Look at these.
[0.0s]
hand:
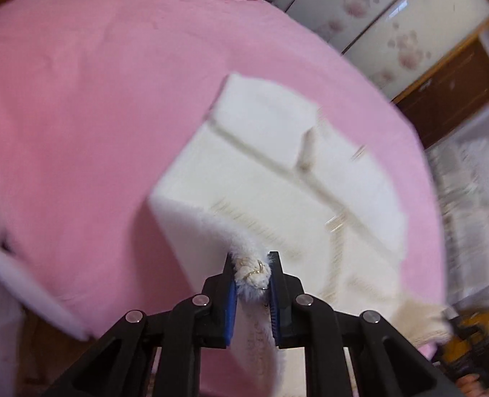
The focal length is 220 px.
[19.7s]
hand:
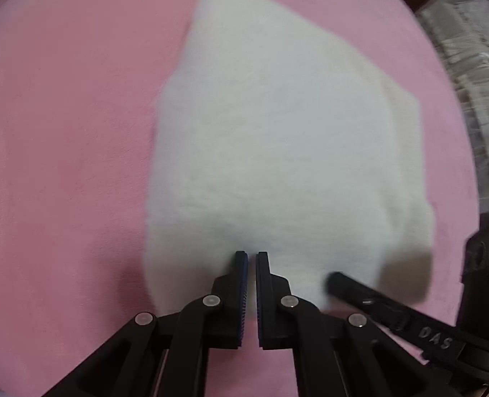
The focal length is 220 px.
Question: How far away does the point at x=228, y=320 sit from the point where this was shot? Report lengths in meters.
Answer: 0.074

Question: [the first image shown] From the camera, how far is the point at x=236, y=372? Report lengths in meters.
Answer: 0.197

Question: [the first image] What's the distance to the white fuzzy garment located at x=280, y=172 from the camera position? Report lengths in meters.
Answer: 0.357

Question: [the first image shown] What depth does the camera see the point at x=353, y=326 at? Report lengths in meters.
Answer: 0.065

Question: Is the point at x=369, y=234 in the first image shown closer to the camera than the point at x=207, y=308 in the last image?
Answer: No.

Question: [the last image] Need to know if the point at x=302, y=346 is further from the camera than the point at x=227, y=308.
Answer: No.

